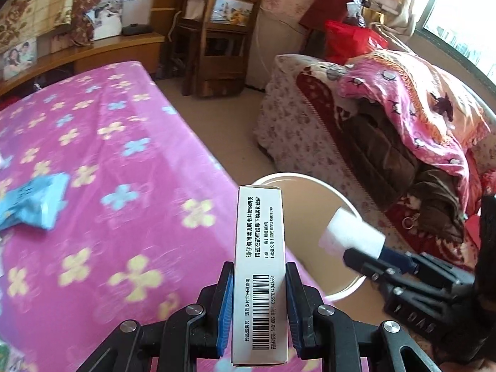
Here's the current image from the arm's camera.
Q: How much distance lies between the white medicine box at (260, 269) and the pink flowered cloth at (84, 184), point to point (cm)?
A: 24.8
Q: Tell me the distance from the camera to the pink flowered cloth at (84, 184). I need it in cm.
A: 20.7
Q: I'm curious how wide the white medicine box at (260, 269) is. I need it in cm.
A: 2.6
Q: Could you estimate how far the white medicine box at (260, 269) is from the camera (cm)?
A: 11.0
